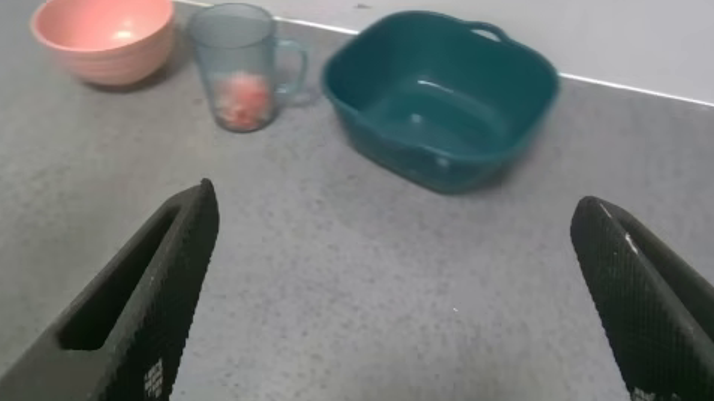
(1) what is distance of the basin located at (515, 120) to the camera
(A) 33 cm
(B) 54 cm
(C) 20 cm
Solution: B
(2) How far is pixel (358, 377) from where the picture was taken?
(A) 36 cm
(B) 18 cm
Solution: A
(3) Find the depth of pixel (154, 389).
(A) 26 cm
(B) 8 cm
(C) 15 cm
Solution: B
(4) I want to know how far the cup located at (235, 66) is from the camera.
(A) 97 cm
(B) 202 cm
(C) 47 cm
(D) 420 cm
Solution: C
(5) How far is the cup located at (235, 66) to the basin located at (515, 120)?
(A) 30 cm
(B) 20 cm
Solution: A
